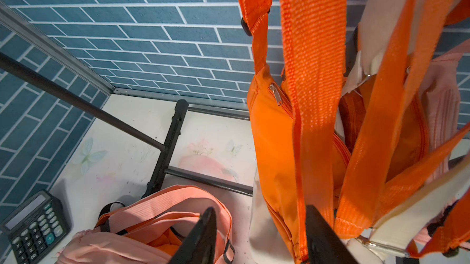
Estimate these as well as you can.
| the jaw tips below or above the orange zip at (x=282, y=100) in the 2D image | Below. |
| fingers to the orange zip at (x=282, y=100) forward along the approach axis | 20 centimeters. |
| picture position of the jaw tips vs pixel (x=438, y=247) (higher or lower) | Higher. |
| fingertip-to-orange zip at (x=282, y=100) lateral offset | Right 4 centimeters. |
